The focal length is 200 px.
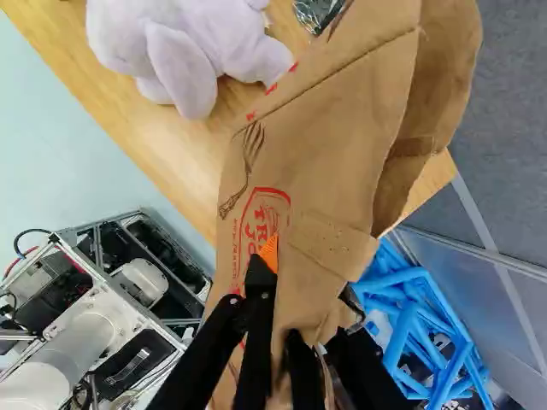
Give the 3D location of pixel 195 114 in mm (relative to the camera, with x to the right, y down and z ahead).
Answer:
(-143, -164, 336)

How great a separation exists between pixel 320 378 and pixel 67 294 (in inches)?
45.04

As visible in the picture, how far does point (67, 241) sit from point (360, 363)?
796 millimetres

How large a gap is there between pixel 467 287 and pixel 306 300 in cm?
128.0

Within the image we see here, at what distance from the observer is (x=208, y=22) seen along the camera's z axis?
0.944ft

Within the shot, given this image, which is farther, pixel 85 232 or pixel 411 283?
pixel 411 283

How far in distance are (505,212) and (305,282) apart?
0.74 meters

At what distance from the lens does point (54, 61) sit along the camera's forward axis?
35.8 cm

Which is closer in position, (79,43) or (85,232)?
(79,43)

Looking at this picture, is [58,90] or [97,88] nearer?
[97,88]

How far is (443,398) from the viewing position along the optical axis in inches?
47.78

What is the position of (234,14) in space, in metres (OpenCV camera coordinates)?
(-0.069, -0.291, 0.293)

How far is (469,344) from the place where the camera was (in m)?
1.32

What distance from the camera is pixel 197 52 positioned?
0.28 metres

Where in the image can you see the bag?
(342, 129)

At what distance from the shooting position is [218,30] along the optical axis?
296 mm

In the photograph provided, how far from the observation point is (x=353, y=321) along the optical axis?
102mm

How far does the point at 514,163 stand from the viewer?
440mm
